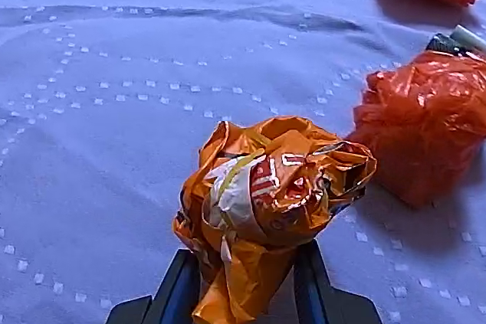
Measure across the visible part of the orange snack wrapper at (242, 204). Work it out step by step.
True span ≈ 2.9 cm
Opposite edges: (198, 168), (293, 246)
Span in pixels = √((293 − 198)² + (246 − 168)²) = 123 px
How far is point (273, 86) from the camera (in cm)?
19.8
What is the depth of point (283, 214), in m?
0.097
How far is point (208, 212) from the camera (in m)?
0.104
